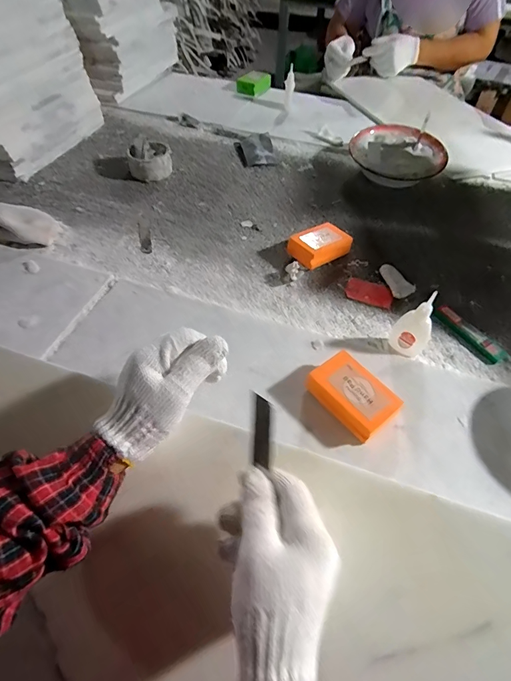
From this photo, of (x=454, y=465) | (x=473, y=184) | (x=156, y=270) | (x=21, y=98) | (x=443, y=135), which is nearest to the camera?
(x=454, y=465)

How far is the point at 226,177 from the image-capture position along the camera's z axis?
754mm

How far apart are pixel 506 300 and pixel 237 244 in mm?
430

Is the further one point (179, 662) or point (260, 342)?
point (260, 342)

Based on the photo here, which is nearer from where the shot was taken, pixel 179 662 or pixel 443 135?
pixel 179 662

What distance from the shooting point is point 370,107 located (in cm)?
117.4

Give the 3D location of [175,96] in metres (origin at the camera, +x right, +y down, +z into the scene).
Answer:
(-0.211, -0.642, 0.993)

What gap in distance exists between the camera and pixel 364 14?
3.652ft

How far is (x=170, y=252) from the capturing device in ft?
2.03

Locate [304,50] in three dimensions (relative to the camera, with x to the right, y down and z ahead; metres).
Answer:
(0.300, -1.783, 2.315)

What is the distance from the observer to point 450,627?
297 millimetres

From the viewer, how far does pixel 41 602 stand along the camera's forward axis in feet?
1.07

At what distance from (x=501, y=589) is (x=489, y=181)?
771 millimetres

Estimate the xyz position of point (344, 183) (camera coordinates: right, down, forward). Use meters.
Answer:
(0.179, -0.317, 0.759)

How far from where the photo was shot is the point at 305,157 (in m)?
0.82

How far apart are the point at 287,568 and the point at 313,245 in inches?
17.56

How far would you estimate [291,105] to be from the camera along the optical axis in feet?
3.08

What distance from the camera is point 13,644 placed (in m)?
0.32

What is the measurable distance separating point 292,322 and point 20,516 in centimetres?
37.2

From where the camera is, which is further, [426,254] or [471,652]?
[426,254]

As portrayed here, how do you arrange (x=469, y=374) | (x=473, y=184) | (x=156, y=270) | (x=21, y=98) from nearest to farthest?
1. (x=469, y=374)
2. (x=156, y=270)
3. (x=21, y=98)
4. (x=473, y=184)

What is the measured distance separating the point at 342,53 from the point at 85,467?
117.5 centimetres

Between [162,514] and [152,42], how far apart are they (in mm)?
1116
